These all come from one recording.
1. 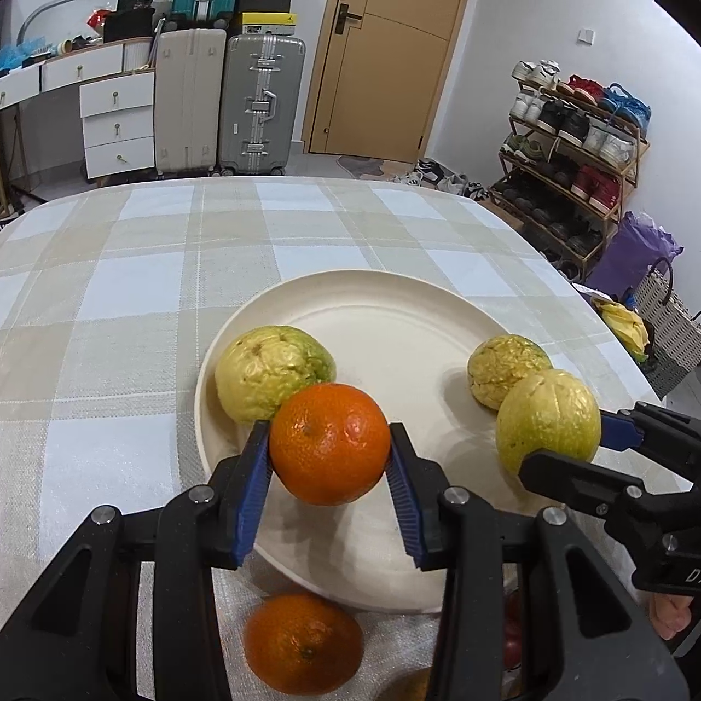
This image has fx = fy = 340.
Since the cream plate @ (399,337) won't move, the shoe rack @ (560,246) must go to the left in the image to meet it.
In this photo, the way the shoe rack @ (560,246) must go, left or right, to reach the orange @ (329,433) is left.
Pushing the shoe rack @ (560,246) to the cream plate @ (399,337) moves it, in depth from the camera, closer
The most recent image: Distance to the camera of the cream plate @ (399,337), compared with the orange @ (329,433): farther.
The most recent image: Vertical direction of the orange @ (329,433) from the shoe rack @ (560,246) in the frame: down
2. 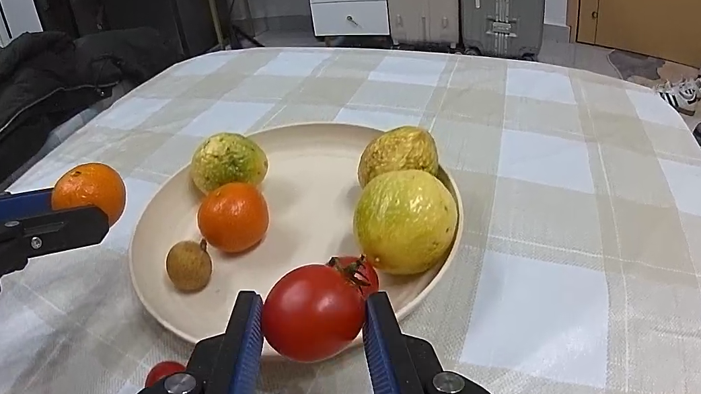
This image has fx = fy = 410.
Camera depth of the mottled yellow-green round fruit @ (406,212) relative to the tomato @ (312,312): farther.
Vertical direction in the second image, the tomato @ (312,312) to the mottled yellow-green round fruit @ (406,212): up.
